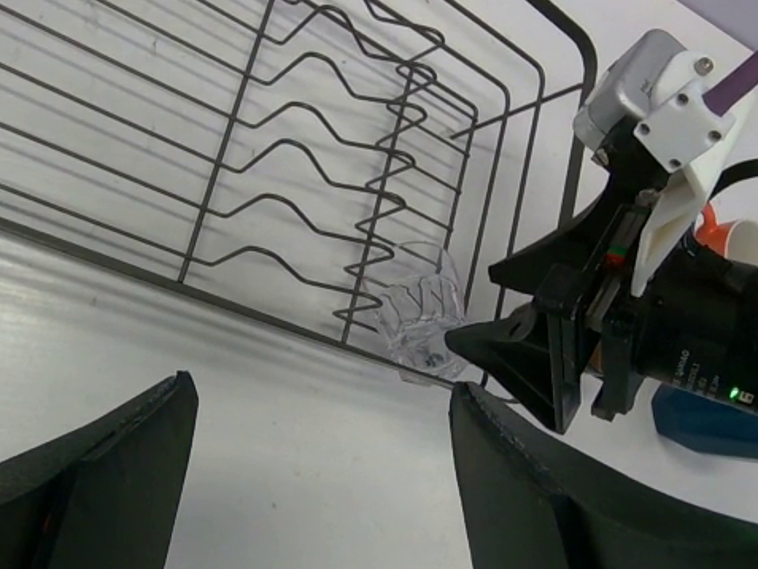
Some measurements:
In this image, how far are the gripper's fingertips from the dish rack near (197, 115) (inches)? Reply in plain English. -> The fingertips are 11.5 in from the dish rack near (197, 115).
